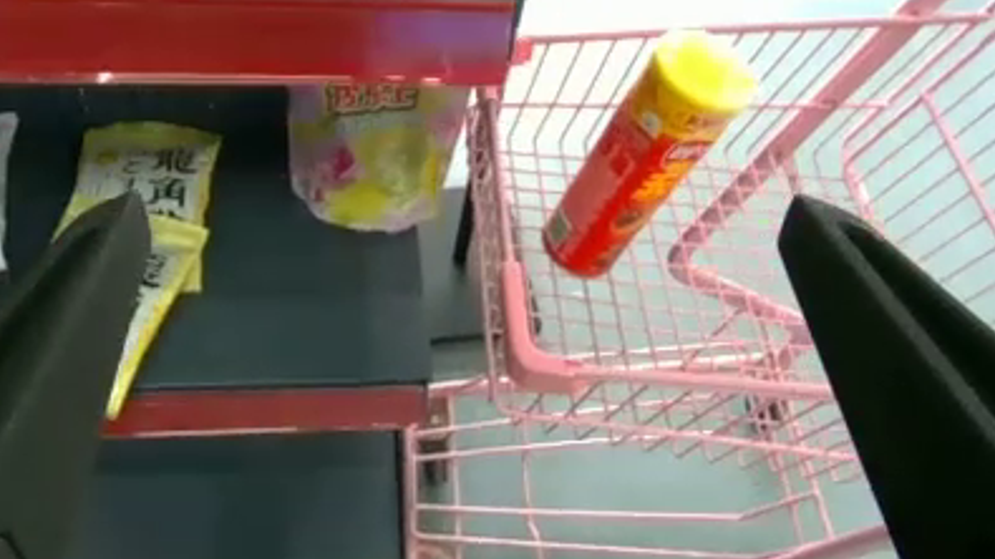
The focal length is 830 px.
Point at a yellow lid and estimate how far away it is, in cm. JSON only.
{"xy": [699, 69], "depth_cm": 51.8}
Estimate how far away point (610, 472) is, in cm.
121.3
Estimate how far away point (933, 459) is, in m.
0.090
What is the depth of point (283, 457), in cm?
105.1
